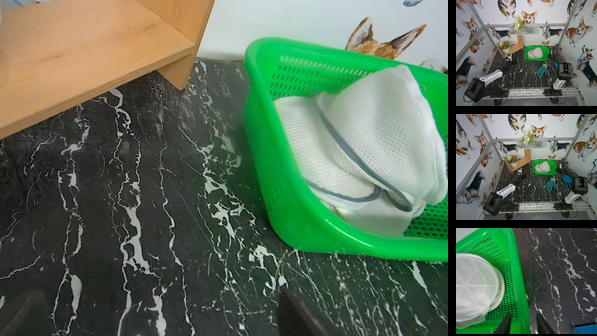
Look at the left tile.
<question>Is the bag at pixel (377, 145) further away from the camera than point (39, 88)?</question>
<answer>yes</answer>
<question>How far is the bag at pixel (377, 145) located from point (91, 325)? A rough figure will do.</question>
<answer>around 32 centimeters</answer>
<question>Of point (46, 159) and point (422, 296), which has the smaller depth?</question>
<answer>point (46, 159)</answer>
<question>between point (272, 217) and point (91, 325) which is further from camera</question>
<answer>point (272, 217)</answer>
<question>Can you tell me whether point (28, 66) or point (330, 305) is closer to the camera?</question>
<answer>point (28, 66)</answer>
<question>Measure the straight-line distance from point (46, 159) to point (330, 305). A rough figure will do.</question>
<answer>around 32 centimeters</answer>
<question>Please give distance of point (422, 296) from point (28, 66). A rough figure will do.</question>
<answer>around 46 centimeters</answer>
